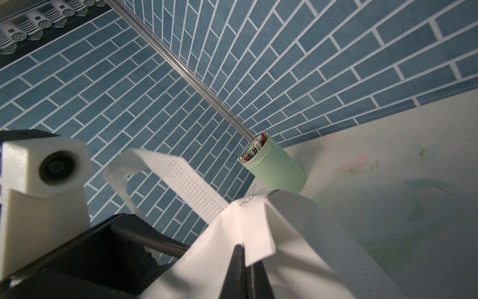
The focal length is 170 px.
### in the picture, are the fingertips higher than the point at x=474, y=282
yes

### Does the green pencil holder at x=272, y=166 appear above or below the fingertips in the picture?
above

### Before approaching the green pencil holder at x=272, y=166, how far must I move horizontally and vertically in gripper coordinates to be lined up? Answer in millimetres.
right by 78 millimetres; down by 130 millimetres

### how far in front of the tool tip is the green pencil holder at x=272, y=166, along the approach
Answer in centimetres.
31 centimetres

